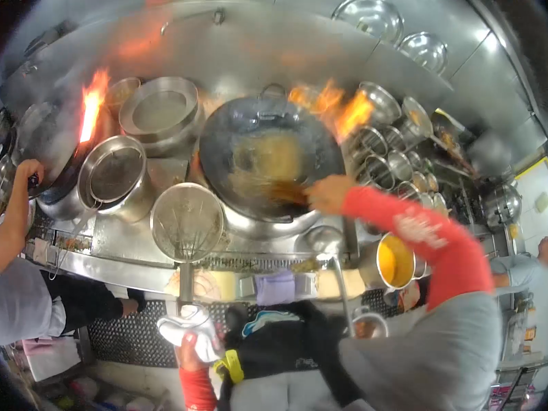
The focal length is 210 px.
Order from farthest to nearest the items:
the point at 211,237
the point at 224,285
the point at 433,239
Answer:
the point at 211,237, the point at 224,285, the point at 433,239

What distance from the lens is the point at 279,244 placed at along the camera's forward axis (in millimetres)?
735

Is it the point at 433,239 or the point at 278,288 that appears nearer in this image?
the point at 433,239

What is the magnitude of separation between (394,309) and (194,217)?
5.458 feet

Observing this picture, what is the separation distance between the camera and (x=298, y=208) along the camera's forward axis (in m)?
0.607

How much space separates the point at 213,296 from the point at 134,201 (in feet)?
1.151

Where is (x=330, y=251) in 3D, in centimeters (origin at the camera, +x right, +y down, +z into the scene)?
(18.9, 15.4, 67.2)

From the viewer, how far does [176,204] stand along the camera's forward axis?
2.000 feet

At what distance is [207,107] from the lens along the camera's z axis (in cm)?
88.1

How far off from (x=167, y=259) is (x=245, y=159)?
0.403 metres

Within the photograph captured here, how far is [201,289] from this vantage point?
530mm

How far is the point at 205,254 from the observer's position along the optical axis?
0.640 meters

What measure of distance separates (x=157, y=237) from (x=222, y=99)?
729 mm

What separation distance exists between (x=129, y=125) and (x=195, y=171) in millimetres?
359

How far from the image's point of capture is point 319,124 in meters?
0.698

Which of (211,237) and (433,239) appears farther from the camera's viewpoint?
(211,237)

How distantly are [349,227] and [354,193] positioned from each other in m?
0.424

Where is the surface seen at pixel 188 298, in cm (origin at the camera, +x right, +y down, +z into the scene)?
(-23.6, 25.0, 49.6)

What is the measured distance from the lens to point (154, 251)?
573 mm

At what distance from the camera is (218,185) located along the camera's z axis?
562 mm

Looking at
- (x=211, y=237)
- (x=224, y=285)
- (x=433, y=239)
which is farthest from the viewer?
(x=211, y=237)

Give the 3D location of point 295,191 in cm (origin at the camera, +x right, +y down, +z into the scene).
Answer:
(6.0, -4.0, 59.2)
